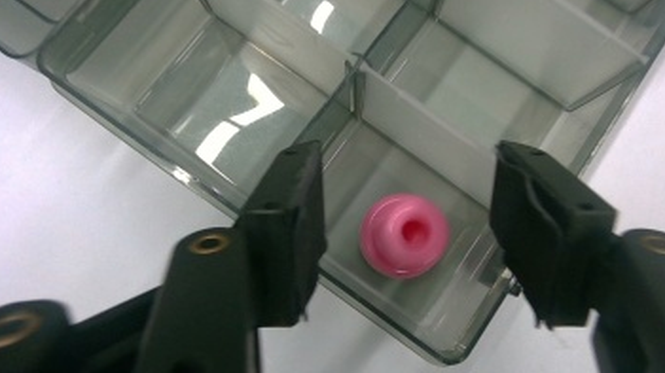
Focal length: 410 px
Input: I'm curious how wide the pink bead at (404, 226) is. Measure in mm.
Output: 26 mm.
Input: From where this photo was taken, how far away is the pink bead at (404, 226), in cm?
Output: 12.1 cm.
